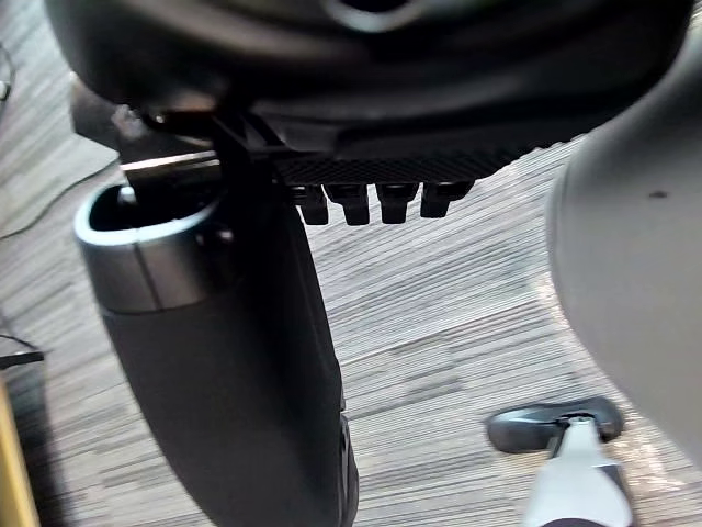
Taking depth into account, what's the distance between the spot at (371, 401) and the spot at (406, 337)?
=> 136 millimeters
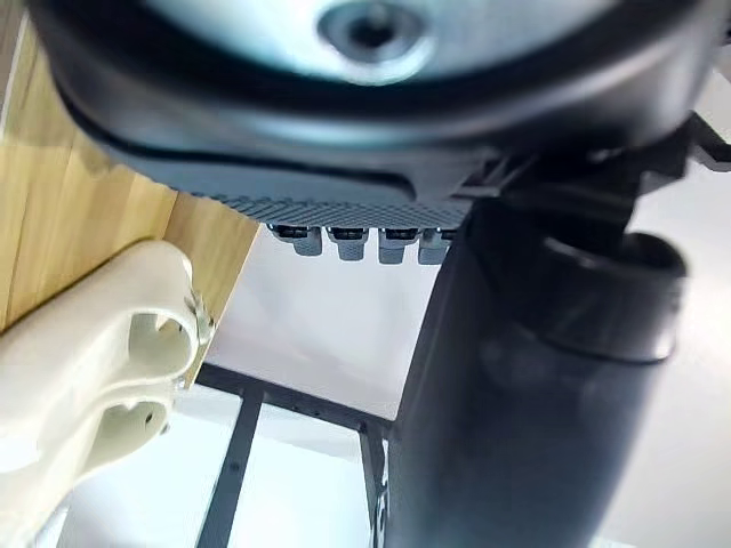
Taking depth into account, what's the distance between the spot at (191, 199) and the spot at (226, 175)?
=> 301 millimeters
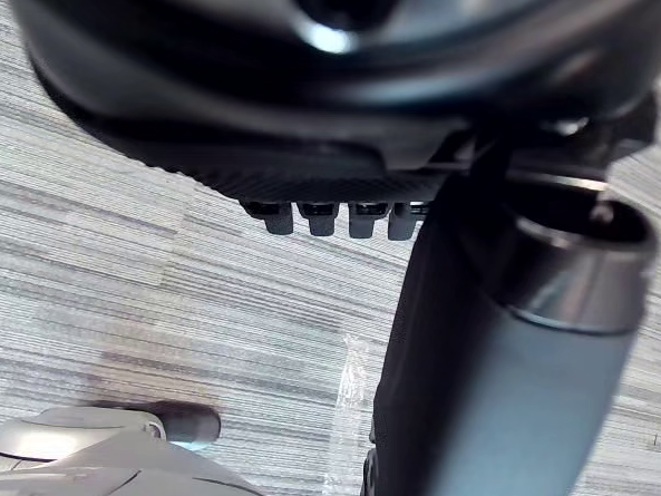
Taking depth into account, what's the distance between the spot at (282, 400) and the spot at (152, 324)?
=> 235 millimeters
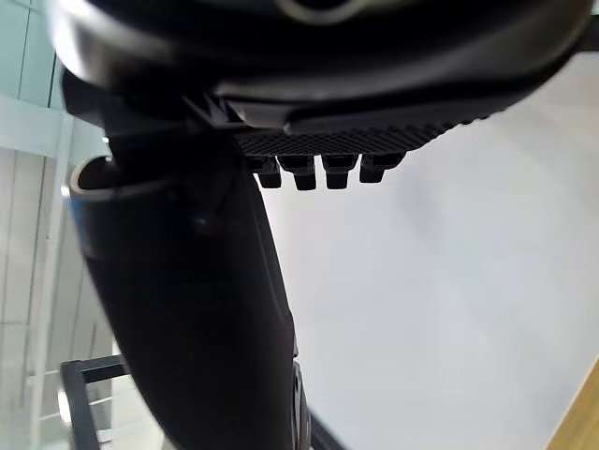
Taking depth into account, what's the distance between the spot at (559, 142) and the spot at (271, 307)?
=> 303 millimeters
